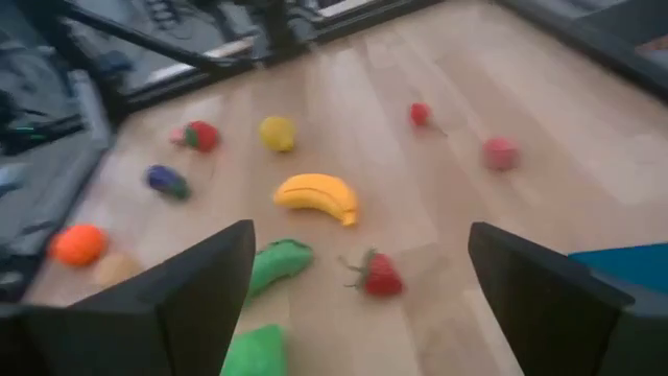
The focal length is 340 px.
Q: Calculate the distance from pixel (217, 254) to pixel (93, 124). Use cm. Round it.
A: Approximately 70 cm.
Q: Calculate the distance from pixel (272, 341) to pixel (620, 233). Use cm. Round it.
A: Approximately 27 cm.
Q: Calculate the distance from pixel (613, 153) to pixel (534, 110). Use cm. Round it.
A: Approximately 9 cm.
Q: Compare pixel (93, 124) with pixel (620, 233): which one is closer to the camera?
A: Pixel (620, 233).
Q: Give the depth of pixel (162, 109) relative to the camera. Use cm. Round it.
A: Approximately 66 cm.
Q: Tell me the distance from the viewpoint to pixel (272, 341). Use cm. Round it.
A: Approximately 24 cm.
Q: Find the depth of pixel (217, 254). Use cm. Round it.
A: Approximately 8 cm.
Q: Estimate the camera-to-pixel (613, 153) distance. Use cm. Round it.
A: Approximately 30 cm.
